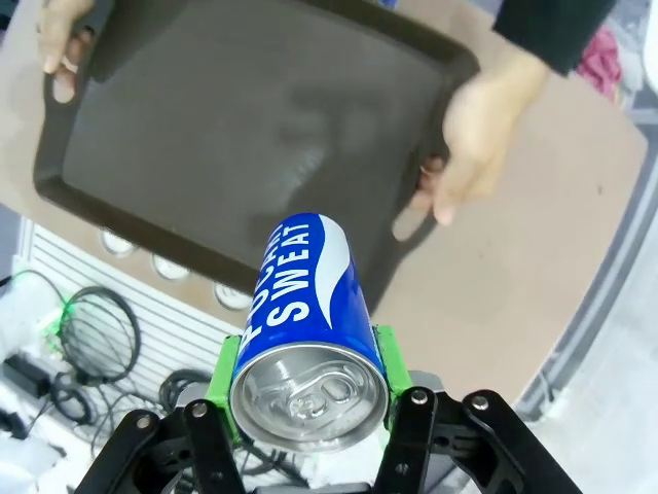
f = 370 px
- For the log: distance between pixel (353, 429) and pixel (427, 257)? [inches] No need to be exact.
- 17 inches
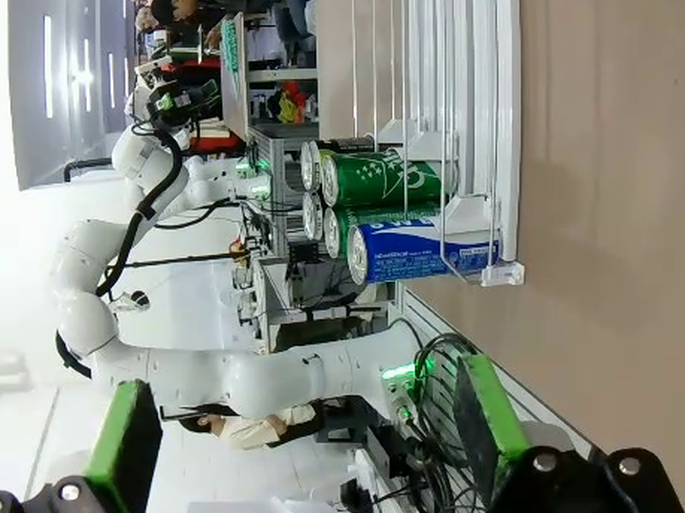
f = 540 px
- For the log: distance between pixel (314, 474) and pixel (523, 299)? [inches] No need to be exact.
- 137 inches
